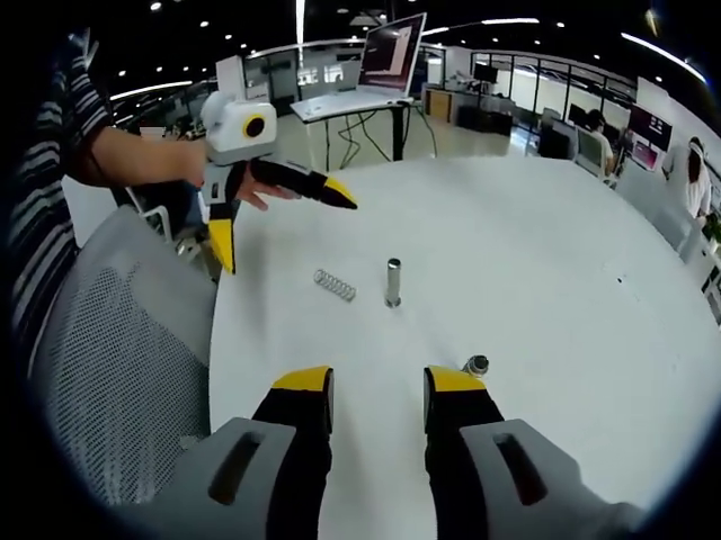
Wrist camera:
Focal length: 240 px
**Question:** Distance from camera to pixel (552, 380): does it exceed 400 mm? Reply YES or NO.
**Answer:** NO

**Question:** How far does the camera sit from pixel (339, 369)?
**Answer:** Around 19.3 cm.

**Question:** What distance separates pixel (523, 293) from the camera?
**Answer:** 24.0 cm from the camera.

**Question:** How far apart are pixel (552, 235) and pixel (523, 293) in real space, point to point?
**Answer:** Around 17.2 cm, point to point.

